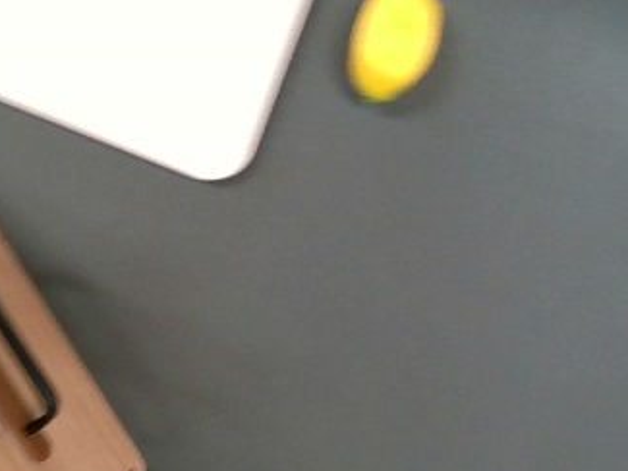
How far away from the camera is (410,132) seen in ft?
1.927

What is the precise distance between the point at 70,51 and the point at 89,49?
1.6cm

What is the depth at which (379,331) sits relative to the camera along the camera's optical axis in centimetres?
61.4

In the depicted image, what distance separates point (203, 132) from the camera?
0.598m

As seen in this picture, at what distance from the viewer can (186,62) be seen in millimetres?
591

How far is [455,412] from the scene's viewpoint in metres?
0.619

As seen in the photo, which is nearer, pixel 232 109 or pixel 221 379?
pixel 232 109

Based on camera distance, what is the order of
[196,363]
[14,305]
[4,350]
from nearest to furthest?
[4,350] < [14,305] < [196,363]

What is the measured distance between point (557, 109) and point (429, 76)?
0.098 metres

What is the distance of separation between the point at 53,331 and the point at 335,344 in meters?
0.242

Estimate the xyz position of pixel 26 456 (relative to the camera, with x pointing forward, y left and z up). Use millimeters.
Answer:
(500, 202, -155)

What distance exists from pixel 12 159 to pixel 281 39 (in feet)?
0.798

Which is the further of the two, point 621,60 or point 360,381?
point 360,381

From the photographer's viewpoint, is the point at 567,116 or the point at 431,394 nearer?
the point at 567,116

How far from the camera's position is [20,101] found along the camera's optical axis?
0.606 metres

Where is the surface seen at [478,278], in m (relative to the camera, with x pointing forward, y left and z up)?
(0.600, -0.130, -0.036)

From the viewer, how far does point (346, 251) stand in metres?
0.606

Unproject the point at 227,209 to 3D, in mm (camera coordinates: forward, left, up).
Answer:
(609, 71, 20)

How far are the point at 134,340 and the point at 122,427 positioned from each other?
0.276 ft

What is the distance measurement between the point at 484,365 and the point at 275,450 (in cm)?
19.3

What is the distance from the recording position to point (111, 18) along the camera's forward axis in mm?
590

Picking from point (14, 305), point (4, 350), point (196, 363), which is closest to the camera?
point (4, 350)

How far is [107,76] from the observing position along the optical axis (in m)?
0.598
